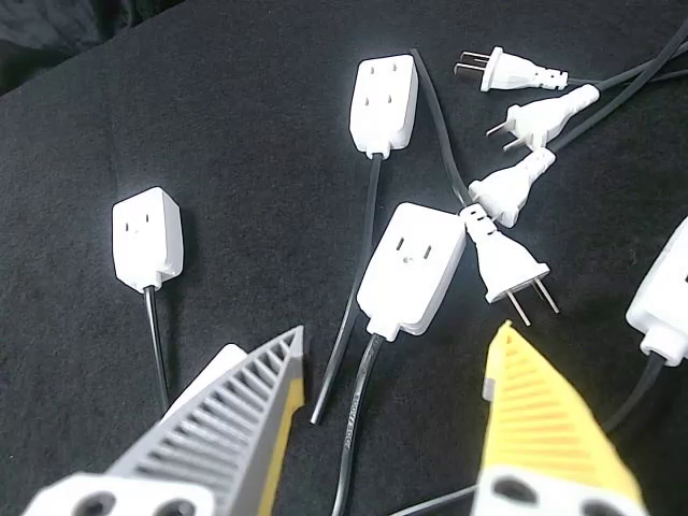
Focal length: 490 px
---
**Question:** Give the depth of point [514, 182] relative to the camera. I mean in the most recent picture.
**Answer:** 20.6 centimeters

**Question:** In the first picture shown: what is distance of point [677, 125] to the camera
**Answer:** 21.5 centimeters

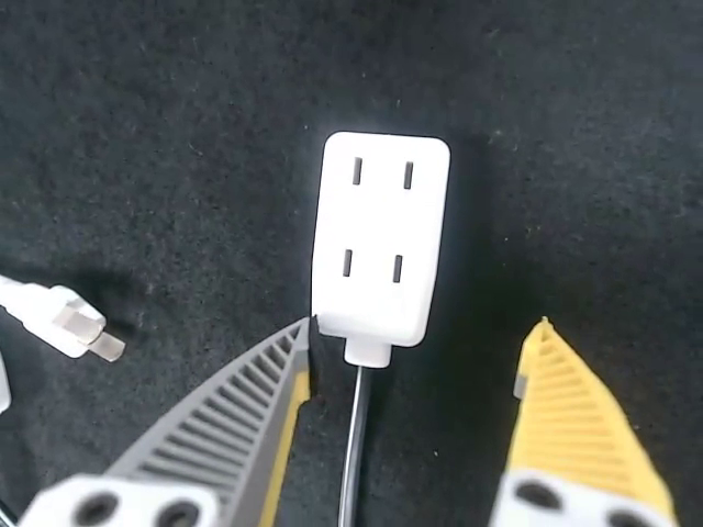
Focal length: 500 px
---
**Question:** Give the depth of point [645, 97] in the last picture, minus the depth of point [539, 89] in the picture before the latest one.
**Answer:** -11.6 centimeters

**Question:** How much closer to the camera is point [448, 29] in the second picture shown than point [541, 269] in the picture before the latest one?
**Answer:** 4.9 centimeters

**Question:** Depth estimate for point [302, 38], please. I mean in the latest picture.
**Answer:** 14.5 centimeters

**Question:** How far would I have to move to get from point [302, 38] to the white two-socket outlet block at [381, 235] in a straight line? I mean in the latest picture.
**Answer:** 6.7 centimeters

